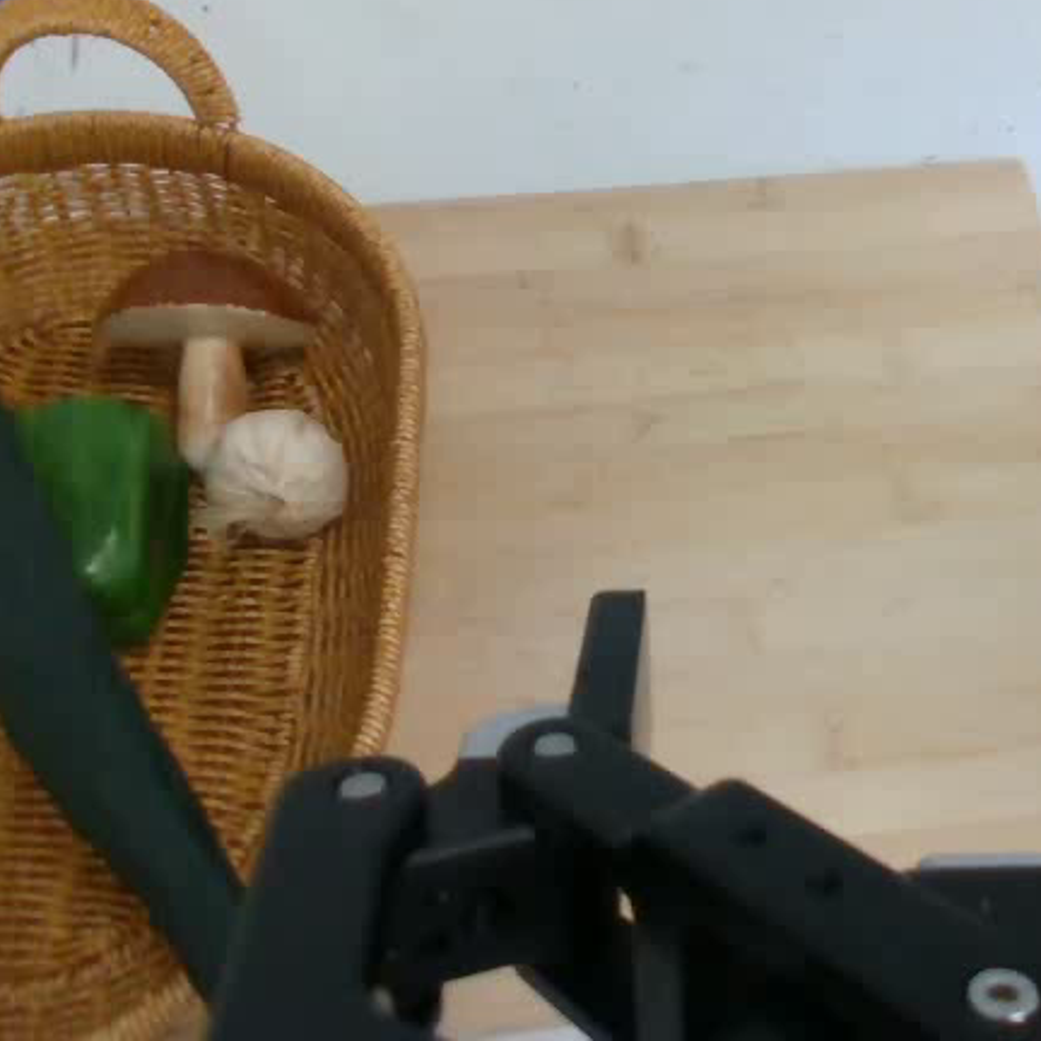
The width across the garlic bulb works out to 5 cm.
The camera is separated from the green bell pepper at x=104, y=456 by 50 cm.
